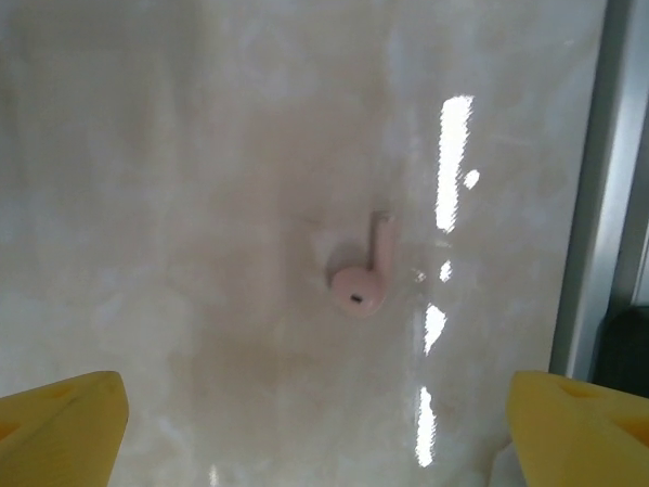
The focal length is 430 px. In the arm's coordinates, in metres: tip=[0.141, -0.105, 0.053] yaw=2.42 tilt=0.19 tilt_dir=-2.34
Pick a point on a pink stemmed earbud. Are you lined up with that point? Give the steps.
Pink stemmed earbud: pixel (361, 281)
Where the gripper would land: (314, 301)
Error right in the picture ~ 0.015 m
Error up in the picture ~ 0.009 m
Picture right, in the arm's axes = (cos(yaw), sin(yaw)) = (cos(2.42), sin(2.42)) = (-0.751, 0.661)
Picture up, in the arm's axes = (-sin(yaw), cos(yaw)) = (-0.661, -0.751)
Move = error right * picture right + error up * picture up = 0.015 * (-0.751, 0.661) + 0.009 * (-0.661, -0.751) = (-0.017, 0.003) m
Goal = tip + move = (0.141, -0.105) + (-0.017, 0.003) = (0.124, -0.102) m
Length of the move = sqrt((-0.017)**2 + 0.003**2) = 0.017 m
Lined up (within 0.02 m)? 0.017 < 0.02, so yes
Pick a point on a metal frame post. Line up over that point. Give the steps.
Metal frame post: pixel (596, 161)
Where the gripper would land: (314, 301)
Error right in the picture ~ 0.087 m
Error up in the picture ~ 0.045 m
Picture right, in the arm's axes = (cos(yaw), sin(yaw)) = (cos(2.42), sin(2.42)) = (-0.751, 0.661)
Picture up, in the arm's axes = (-sin(yaw), cos(yaw)) = (-0.661, -0.751)
Move = error right * picture right + error up * picture up = 0.087 * (-0.751, 0.661) + 0.045 * (-0.661, -0.751) = (-0.095, 0.024) m
Goal = tip + move = (0.141, -0.105) + (-0.095, 0.024) = (0.046, -0.081) m
Length of the move = sqrt((-0.095)**2 + 0.024**2) = 0.098 m
Lined up before the move (within 0.02 m)? 0.098 >= 0.02, so no
